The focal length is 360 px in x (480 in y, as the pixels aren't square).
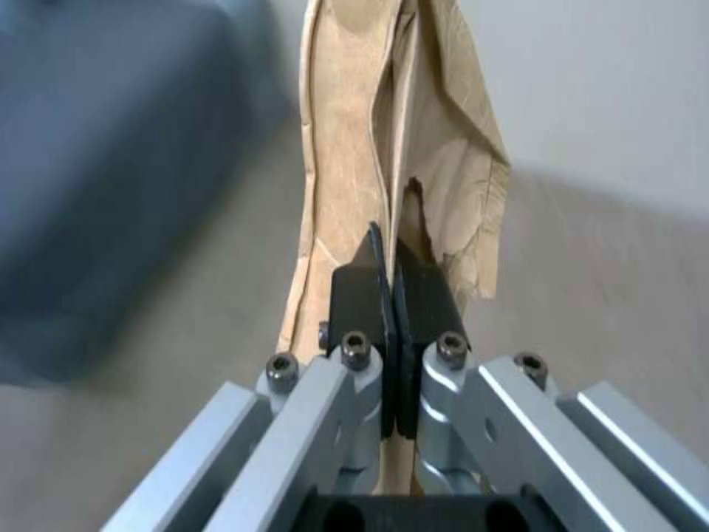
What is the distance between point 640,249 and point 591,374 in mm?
217

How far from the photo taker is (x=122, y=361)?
0.634 meters

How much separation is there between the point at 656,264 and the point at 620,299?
94 mm

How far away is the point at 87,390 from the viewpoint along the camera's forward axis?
2.024 ft

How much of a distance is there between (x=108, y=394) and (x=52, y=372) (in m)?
0.091

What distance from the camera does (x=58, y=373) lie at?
55.8 centimetres

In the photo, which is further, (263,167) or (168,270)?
(263,167)

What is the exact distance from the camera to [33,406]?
0.610 m

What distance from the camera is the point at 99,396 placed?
2.024 feet

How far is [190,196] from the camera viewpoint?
713 millimetres

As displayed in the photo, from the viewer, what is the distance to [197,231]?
2.415 ft

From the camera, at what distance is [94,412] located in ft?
2.003

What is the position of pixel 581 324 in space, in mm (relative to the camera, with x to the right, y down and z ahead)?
(384, 74, 618)

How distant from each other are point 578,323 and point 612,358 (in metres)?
0.062

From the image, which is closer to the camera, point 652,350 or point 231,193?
point 652,350

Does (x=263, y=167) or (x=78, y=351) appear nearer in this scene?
(x=78, y=351)

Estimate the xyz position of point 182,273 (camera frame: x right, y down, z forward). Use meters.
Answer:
(-0.342, 0.010, 0.715)
